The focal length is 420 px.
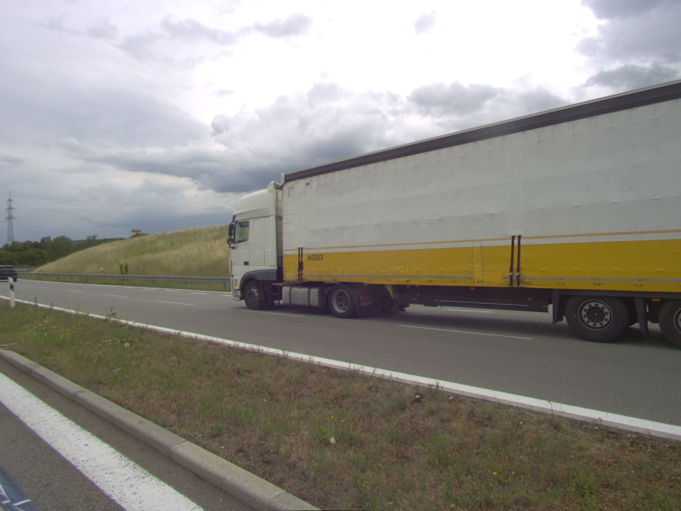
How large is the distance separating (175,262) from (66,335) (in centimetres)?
3319

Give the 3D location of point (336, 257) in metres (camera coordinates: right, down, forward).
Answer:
(-0.13, 0.06, 11.11)

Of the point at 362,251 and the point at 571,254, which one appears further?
the point at 362,251

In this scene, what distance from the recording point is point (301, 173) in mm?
12003

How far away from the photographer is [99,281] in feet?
120

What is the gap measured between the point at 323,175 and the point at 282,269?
3.02m

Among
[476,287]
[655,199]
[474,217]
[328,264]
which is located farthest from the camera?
[328,264]

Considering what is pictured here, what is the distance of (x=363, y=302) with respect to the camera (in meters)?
10.9

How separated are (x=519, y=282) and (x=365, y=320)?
3724 mm

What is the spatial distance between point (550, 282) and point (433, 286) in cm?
272

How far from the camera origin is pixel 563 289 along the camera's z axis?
814cm

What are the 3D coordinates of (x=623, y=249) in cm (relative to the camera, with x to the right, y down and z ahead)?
(458, -10, 707)

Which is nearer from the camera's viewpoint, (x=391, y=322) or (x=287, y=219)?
(x=391, y=322)

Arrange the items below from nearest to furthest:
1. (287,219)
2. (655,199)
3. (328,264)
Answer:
(655,199)
(328,264)
(287,219)

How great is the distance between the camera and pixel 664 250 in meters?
6.75

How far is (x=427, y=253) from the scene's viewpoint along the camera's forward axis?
9383 mm

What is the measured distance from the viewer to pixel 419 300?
10837 millimetres

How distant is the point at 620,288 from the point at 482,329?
2.61 m

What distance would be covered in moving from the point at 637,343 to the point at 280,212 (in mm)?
9071

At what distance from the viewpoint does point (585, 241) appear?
24.3ft

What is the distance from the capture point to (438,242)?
921 centimetres

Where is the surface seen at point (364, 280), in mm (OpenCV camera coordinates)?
(601, 611, 10537)

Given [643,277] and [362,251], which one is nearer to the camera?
[643,277]
